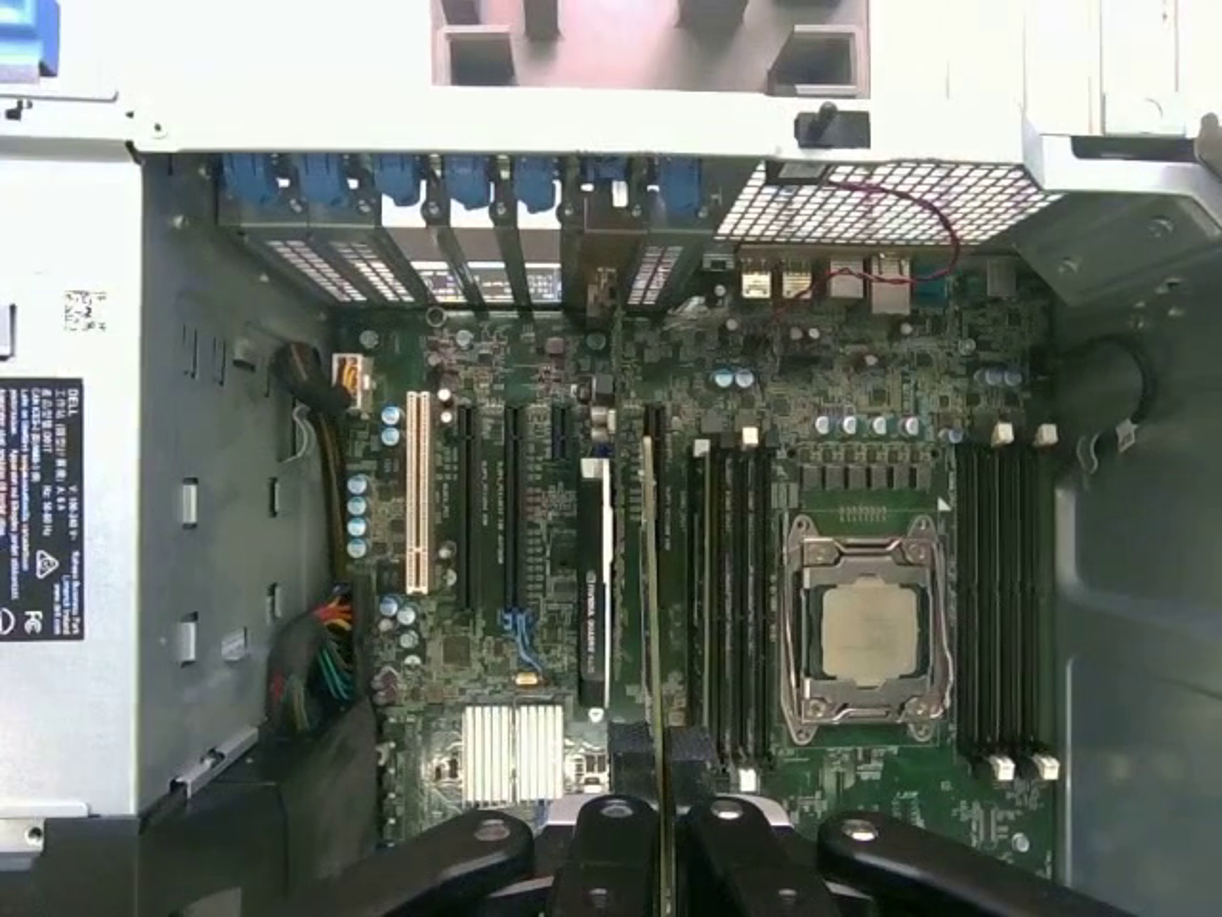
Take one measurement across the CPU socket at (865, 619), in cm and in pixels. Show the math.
True size: about 8.2 cm
Endpoints: (865, 539), (865, 723)
Size in the image = 723 - 539 = 184 px
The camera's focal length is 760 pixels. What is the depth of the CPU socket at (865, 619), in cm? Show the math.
Distance = focal length * true size / size in the image = 760 * 8.2 / 184 = 33.9 cm
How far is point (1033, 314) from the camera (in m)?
0.35
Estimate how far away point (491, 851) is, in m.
0.10
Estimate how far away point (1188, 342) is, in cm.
27.3
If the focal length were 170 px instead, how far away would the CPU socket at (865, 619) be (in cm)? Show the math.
Distance = focal length * true size / size in the image = 170 * 8.2 / 184 = 7.6 cm
